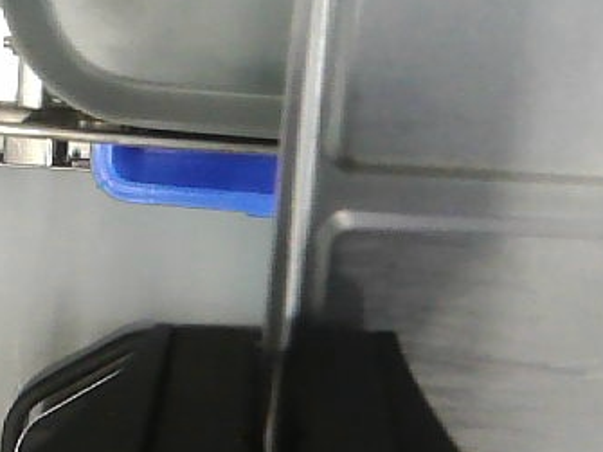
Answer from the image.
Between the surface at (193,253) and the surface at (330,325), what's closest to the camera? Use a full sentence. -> Looking at the surface at (193,253) and the surface at (330,325), what sits nearer the lens is the surface at (330,325).
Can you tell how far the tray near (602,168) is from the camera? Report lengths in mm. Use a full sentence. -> The tray near (602,168) is at a depth of 144 millimetres.
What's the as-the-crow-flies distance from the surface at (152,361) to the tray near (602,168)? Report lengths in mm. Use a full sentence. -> The actual distance between the surface at (152,361) and the tray near (602,168) is close to 79 millimetres.
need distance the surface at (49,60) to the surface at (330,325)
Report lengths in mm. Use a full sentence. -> The actual distance between the surface at (49,60) and the surface at (330,325) is close to 135 millimetres.
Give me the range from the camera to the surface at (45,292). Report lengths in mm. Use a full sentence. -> The depth of the surface at (45,292) is 1041 millimetres.
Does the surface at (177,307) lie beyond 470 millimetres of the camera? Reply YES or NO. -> YES
